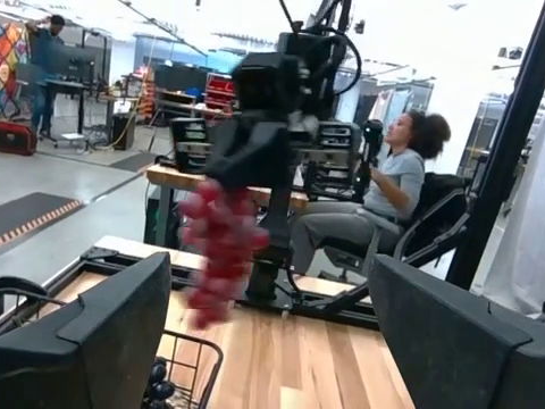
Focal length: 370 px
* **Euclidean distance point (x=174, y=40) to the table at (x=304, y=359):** 509 cm
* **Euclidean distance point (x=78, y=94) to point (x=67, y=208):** 253 cm
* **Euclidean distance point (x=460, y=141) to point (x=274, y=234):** 461 cm
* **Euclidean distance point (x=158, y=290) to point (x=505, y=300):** 341 cm
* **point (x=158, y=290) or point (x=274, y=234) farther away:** point (x=274, y=234)
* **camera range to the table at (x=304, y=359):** 61 cm
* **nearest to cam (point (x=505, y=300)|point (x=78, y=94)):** point (x=505, y=300)
